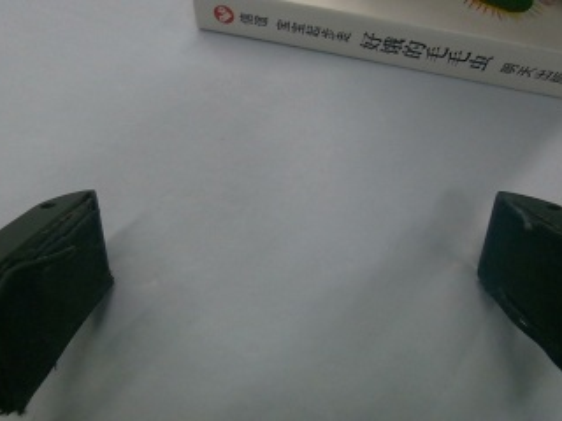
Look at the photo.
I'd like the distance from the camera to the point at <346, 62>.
Approx. 5.0 inches

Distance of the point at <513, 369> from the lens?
Approx. 3.6 inches

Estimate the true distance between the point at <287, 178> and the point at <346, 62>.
Approx. 1.9 inches

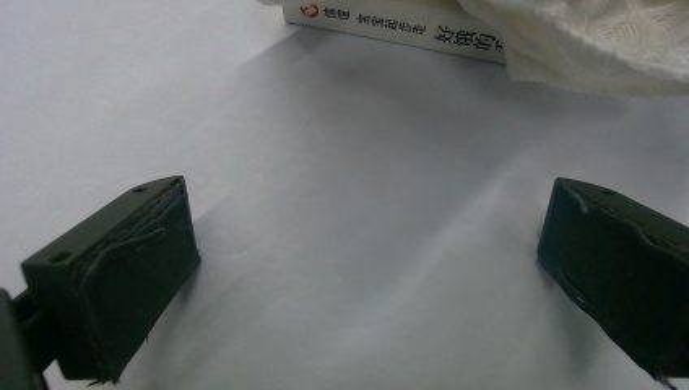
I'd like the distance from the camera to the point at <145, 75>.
Approx. 4.7 inches

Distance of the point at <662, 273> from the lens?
Approx. 2.3 inches

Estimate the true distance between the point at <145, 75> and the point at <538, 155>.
Approx. 5.2 inches

